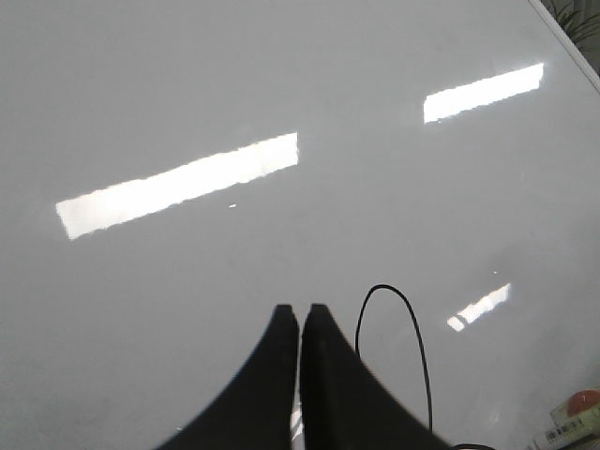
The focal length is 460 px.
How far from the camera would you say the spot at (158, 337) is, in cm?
26.2 centimetres

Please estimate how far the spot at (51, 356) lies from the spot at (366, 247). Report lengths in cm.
20.4 centimetres

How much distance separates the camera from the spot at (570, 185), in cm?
44.4 centimetres

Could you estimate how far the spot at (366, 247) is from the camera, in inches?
13.1 inches

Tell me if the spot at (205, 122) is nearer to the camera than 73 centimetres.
Yes

